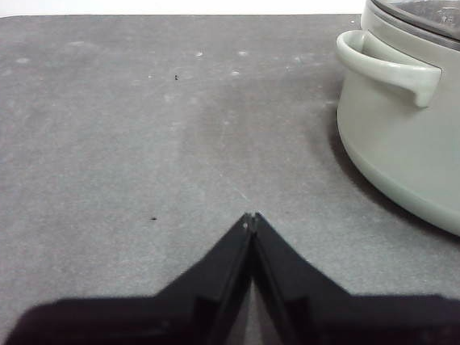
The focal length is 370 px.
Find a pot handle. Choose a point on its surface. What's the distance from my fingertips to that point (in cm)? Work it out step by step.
Where the fingertips would meet: pixel (254, 239), depth ≈ 12.3 cm
Pot handle: pixel (405, 72), depth ≈ 20.3 cm
Forward = object depth - fingertip depth = 20.3 - 12.3 = 8.0 cm
Right of the fingertips ≈ 8.4 cm
Down from the fingertips ≈ -7.3 cm
Total distance = sqrt(forward^2 + right^2 + down^2) = sqrt(8.0^2 + 8.4^2 + (-7.3)^2) = 13.7 cm
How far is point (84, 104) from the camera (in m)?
0.404
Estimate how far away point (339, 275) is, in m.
0.236
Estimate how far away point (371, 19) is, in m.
0.250
